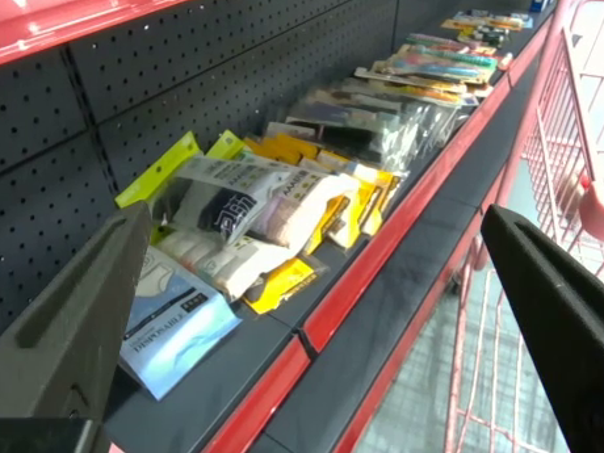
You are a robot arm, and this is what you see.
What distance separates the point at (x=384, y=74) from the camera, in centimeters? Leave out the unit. 93.7
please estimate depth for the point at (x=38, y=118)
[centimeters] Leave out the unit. 46.5
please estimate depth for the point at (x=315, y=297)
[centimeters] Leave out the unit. 52.2
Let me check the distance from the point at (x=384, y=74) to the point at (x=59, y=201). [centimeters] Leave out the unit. 68.8
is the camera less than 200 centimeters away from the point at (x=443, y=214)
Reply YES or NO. YES
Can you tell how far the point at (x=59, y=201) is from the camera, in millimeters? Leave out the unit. 517
